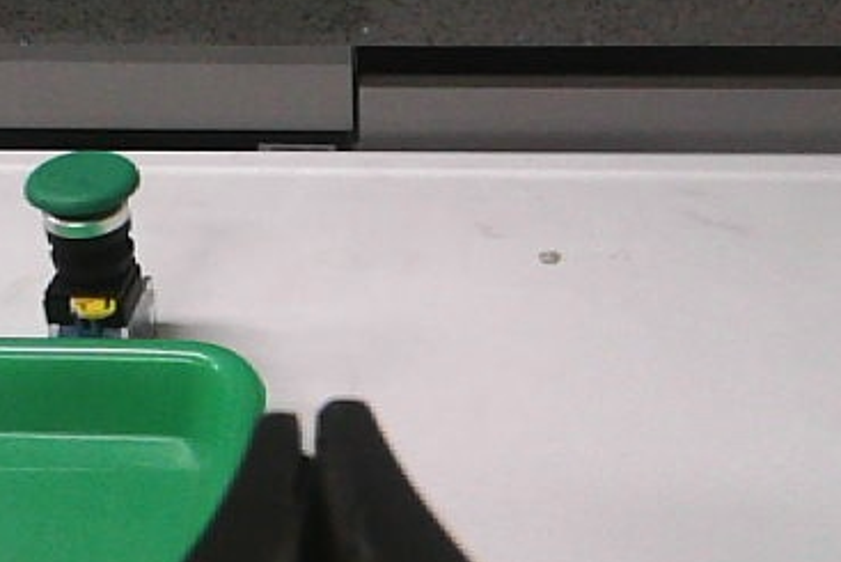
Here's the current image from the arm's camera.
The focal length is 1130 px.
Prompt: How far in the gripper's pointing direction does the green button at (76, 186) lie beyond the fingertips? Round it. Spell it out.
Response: twenty-five centimetres

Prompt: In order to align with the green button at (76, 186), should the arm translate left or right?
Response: left

